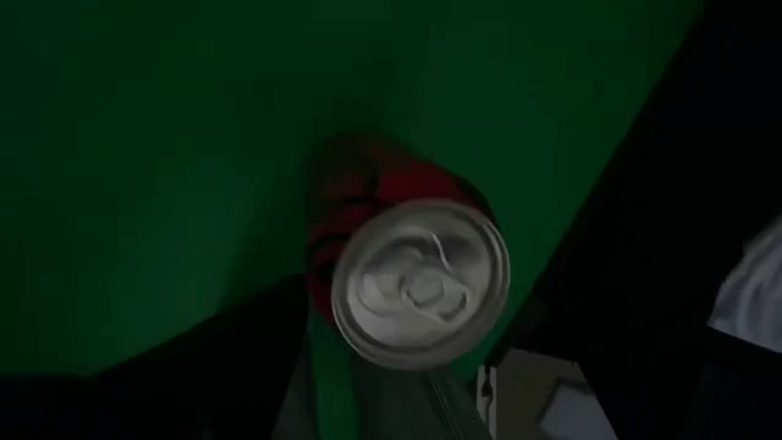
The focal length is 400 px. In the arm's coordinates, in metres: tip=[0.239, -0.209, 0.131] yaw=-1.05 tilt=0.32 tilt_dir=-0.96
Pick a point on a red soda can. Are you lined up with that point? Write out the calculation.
Red soda can: pixel (409, 275)
Going straight down, the gripper lands at: (422, 284)
Error right in the image ≈ -0.004 m
Error up in the image ≈ 0.002 m
Image right, in the arm's axes = (cos(yaw), sin(yaw)) = (cos(-1.05), sin(-1.05)) = (0.498, -0.867)
Image up, in the arm's axes = (-sin(yaw), cos(yaw)) = (0.867, 0.498)
Move = error right × image right + error up × image up = -0.004 × (0.498, -0.867) + 0.002 × (0.867, 0.498) = (0.000, 0.004) m
Target = tip + move = (0.239, -0.209) + (0.000, 0.004) = (0.239, -0.205) m
Distance to move = √(0.000² + 0.004²) = 0.004 m
Lined up (within 0.02 m)? 0.004 < 0.02, so yes
